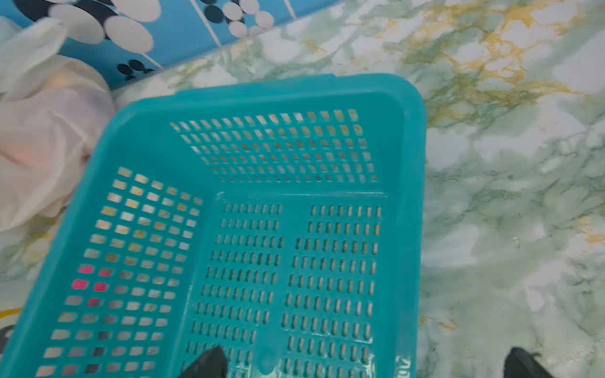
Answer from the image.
(1) So is the spot at pixel (135, 178) further from the camera than 10 centimetres, would you say? Reply YES or NO.
Solution: YES
(2) Does the camera see the spot at pixel (135, 171) from a shorter distance than the spot at pixel (494, 289)? Reply YES or NO.
Solution: NO
(3) is the camera less than 19 centimetres away from the spot at pixel (225, 305)
Reply YES or NO.
Solution: NO
(4) What's the z-distance of the spot at pixel (439, 268) from the camera in centimetres? Round it.
Solution: 23
(5) How far back from the lens is the spot at pixel (469, 126) in centimetres? Round it.
Solution: 26
(6) How much distance separates the camera from the spot at pixel (456, 30) in centimetres? Round it.
Solution: 30
